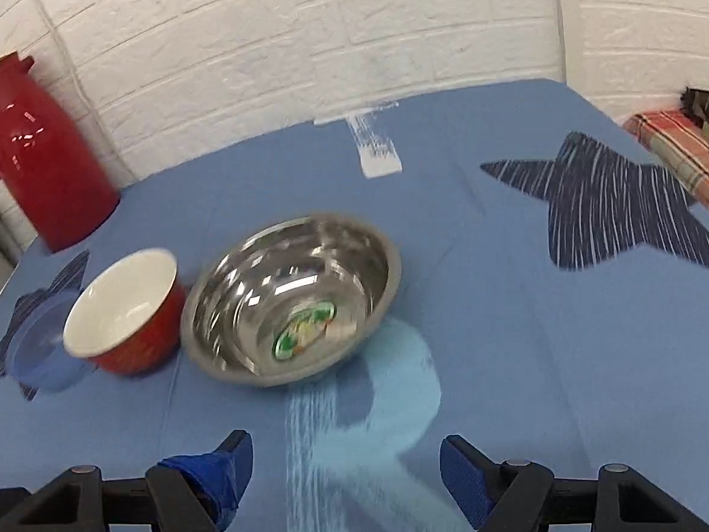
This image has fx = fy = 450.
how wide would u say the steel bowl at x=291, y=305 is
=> 14.2 cm
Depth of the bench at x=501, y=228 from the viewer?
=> 33.4 cm
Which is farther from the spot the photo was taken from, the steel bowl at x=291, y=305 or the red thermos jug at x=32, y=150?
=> The red thermos jug
